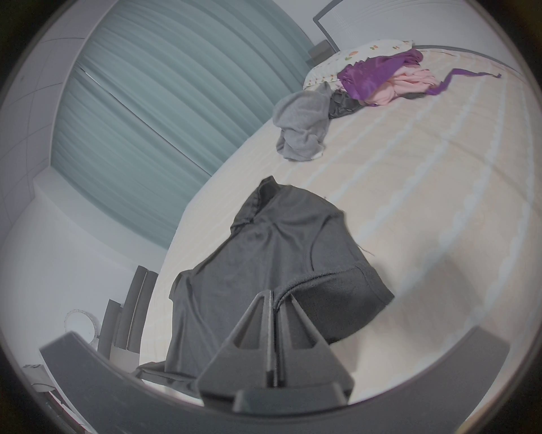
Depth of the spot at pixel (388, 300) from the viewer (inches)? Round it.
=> 4
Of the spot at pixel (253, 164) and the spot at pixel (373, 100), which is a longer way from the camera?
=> spot at pixel (253, 164)
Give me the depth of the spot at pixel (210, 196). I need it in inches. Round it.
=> 32
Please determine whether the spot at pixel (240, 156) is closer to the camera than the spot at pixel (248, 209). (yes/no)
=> No
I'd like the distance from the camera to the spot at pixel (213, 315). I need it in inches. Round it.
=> 10
